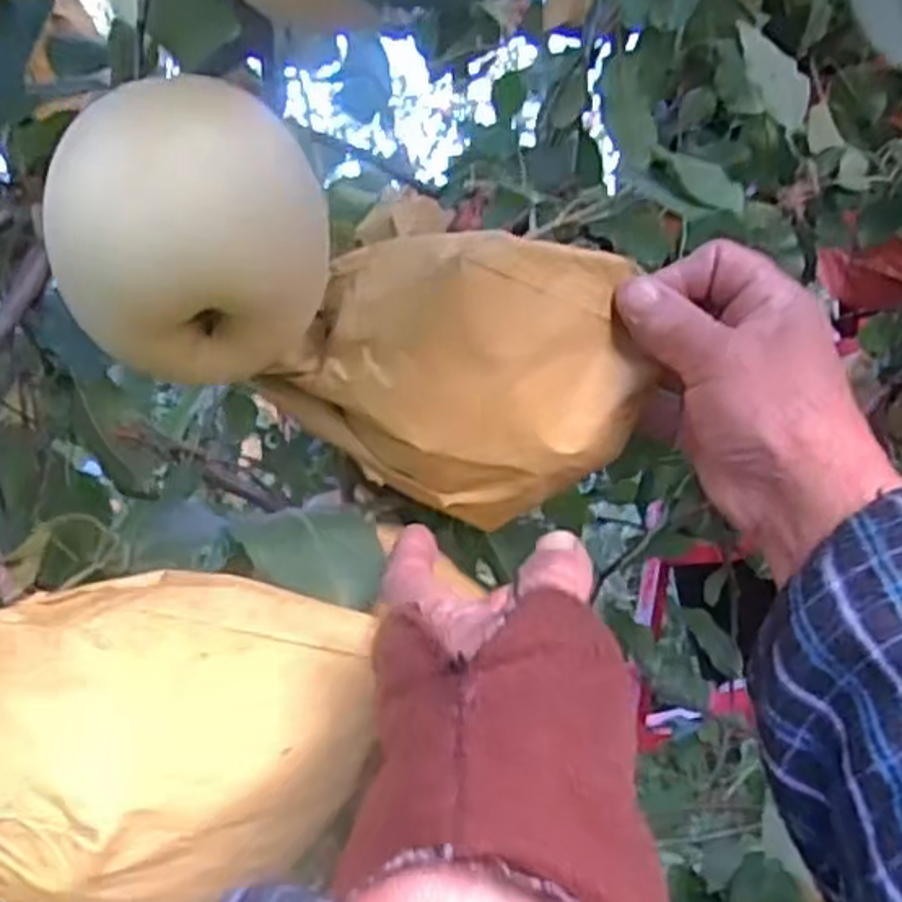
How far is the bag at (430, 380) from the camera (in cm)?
32.6
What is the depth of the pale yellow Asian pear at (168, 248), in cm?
28.0
